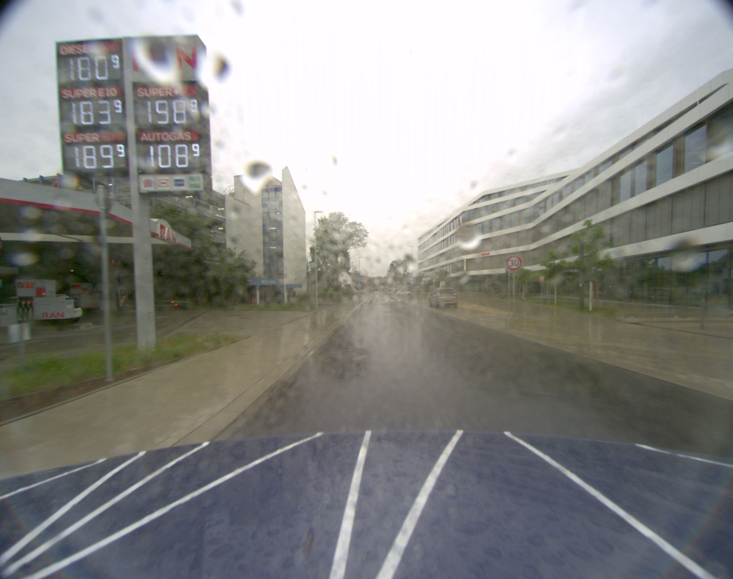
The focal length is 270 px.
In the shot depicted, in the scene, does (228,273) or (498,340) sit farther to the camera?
(228,273)

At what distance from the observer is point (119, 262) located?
20.0 meters

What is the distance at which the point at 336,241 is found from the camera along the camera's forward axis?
45544 mm

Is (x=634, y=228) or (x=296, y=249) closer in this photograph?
(x=634, y=228)

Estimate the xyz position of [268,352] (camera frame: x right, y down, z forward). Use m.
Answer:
(-2.68, 1.74, 7.43)

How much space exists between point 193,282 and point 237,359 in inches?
893

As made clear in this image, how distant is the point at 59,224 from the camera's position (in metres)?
11.7

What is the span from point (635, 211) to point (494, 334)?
26.4 metres

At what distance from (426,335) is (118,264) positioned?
905 inches

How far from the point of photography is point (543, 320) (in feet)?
45.3

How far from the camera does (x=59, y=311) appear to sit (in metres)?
11.9

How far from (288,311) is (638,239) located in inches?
1246

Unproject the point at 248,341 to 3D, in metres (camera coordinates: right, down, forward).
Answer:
(-3.84, 1.71, 8.82)

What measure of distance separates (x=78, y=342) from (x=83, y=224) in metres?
5.54

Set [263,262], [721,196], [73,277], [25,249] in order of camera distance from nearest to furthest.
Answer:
[721,196]
[25,249]
[73,277]
[263,262]

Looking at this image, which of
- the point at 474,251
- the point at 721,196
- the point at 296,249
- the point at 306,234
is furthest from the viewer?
the point at 474,251

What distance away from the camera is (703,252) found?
60.8 ft

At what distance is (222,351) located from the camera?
7.33 metres

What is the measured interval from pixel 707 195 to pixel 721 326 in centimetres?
1310

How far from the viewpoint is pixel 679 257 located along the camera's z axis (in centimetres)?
2065

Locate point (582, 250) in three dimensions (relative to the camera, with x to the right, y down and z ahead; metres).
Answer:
(13.31, -2.36, 16.57)

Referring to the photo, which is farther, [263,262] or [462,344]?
[263,262]

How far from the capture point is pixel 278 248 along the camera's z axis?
41256 mm
